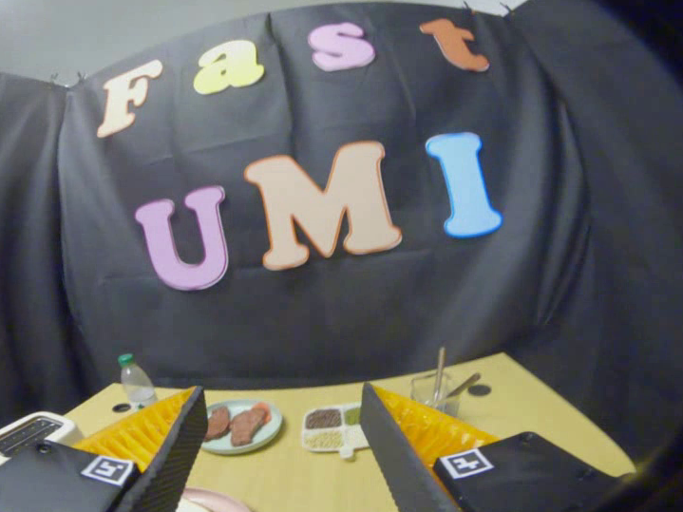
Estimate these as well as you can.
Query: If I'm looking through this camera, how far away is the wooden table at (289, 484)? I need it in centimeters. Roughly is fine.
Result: Somewhere near 37 cm.
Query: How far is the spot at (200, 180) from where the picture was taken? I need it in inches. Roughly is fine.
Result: I'd say 30 in.
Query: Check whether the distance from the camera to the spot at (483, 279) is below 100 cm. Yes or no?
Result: Yes.
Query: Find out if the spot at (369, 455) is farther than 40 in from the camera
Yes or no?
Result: No.
